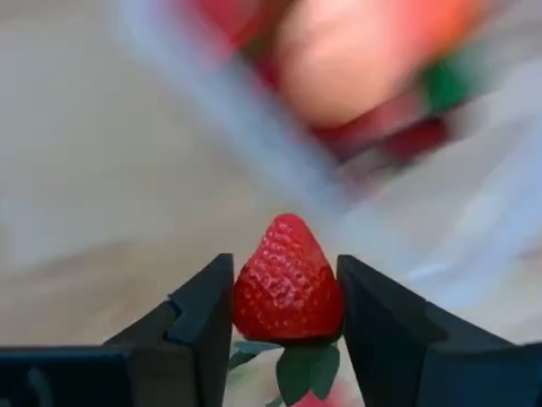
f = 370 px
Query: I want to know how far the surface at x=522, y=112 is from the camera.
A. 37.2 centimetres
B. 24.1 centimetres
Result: B.
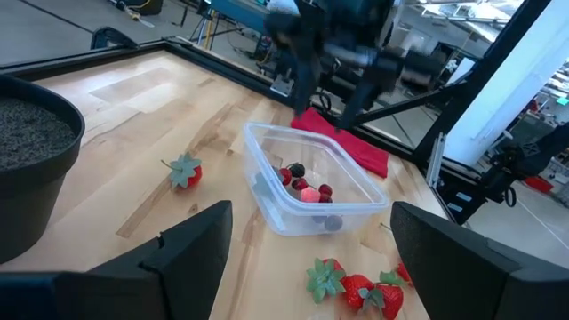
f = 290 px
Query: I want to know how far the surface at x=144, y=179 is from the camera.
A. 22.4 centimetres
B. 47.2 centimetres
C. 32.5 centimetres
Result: C.
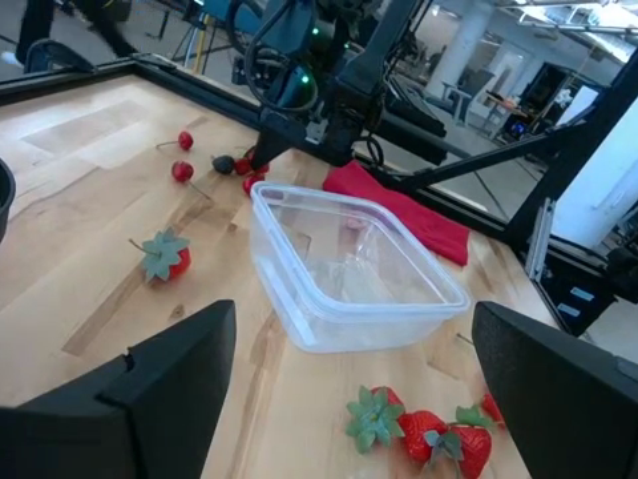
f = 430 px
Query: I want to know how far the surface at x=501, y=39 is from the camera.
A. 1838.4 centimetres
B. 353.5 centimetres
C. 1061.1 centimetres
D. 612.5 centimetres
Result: B.
